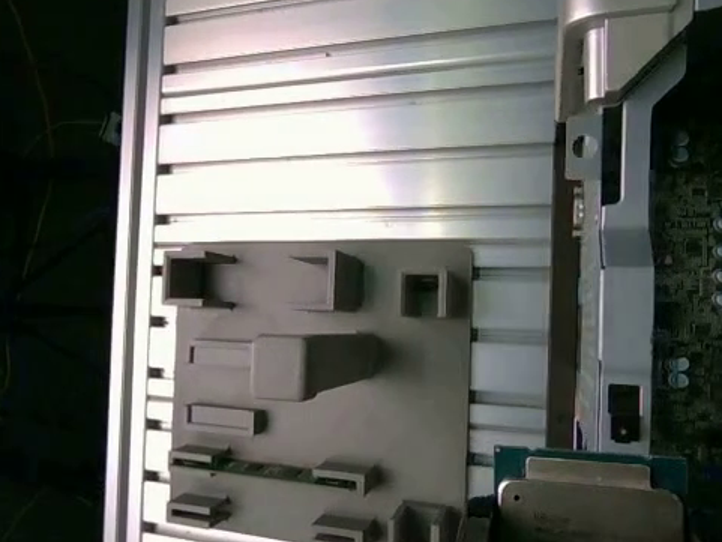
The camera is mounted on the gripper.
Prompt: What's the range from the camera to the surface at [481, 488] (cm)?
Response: 32.7 cm from the camera.

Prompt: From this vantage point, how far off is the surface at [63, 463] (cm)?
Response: Estimated at 149.2 cm.

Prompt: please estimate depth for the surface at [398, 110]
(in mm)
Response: 368 mm or so.

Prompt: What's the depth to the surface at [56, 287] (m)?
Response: Somewhere near 1.553 m.

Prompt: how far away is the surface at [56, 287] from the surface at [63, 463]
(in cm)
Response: Close to 46.0 cm.

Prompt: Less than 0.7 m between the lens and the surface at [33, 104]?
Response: Nope

